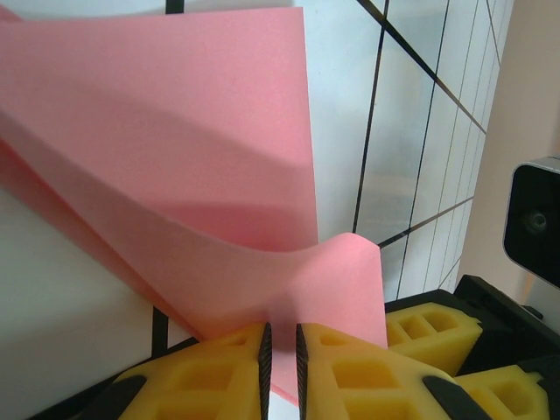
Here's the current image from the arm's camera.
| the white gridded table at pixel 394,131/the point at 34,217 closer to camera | point at 34,217 |
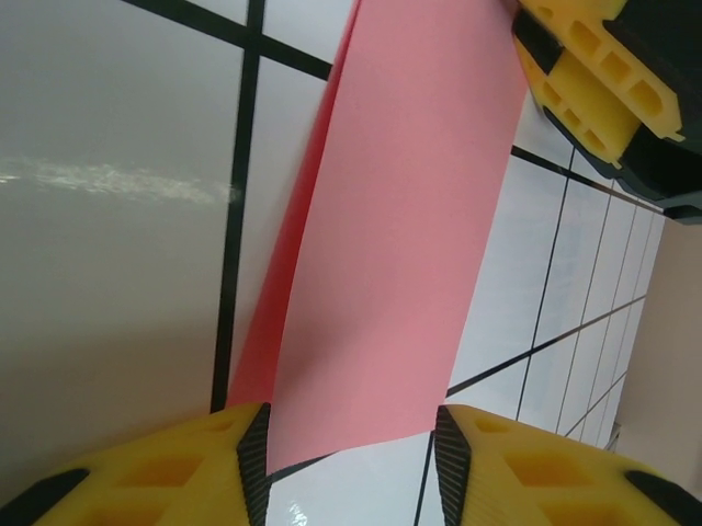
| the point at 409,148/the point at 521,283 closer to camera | point at 409,148 |
